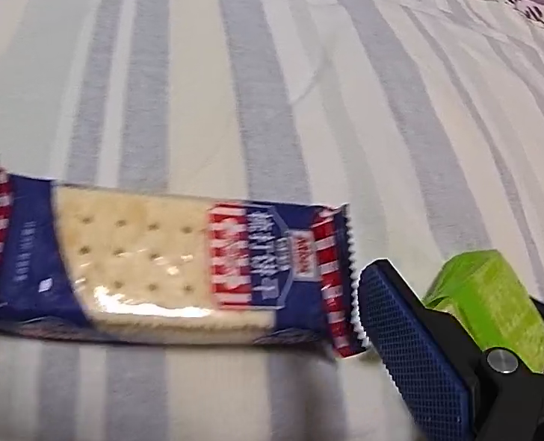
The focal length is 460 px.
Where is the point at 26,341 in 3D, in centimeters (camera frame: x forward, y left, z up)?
(12.1, 7.0, -3.9)

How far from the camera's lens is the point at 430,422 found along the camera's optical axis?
0.083 meters

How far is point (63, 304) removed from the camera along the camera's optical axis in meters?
0.116

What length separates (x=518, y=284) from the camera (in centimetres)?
16.9

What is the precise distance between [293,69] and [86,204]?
0.139 metres

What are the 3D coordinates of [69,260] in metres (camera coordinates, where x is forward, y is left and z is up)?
(0.122, 0.057, -0.013)

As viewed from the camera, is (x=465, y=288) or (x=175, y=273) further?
(x=465, y=288)

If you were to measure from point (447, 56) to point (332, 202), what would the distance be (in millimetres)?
178

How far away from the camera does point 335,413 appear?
14.5 centimetres

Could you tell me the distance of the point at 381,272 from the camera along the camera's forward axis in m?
0.113

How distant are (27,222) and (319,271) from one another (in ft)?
0.301

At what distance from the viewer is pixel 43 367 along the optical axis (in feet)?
0.391

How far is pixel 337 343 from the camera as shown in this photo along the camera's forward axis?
14.4 cm

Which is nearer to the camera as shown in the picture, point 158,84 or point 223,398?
point 223,398

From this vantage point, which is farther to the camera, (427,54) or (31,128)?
(427,54)

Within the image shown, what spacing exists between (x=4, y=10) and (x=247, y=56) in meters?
0.132

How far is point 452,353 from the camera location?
0.278 feet

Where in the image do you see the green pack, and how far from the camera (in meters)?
(492, 306), 0.158 meters
